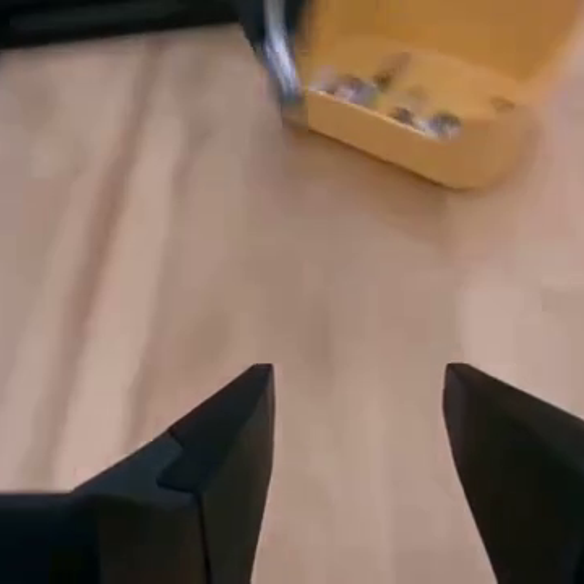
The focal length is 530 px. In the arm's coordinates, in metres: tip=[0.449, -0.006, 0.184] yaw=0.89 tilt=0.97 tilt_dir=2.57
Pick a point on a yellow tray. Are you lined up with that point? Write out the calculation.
Yellow tray: at (440, 81)
Going straight down, the gripper lands at: (390, 542)
Gap right in the image: about 0.065 m
Gap up in the image: about 0.324 m
Image right, in the arm's axes = (cos(yaw), sin(yaw)) = (cos(0.89), sin(0.89)) = (0.629, 0.777)
Image up, in the arm's axes = (-sin(yaw), cos(yaw)) = (-0.777, 0.629)
Move = gap right * image right + gap up * image up = 0.065 * (0.629, 0.777) + 0.324 * (-0.777, 0.629) = (-0.211, 0.254) m
New position = tip + move = (0.449, -0.006) + (-0.211, 0.254) = (0.238, 0.248) m
Distance to move = sqrt((-0.211)^2 + 0.254^2) = 0.330 m
Lined up (within 0.02 m)? 0.330 >= 0.02, so no
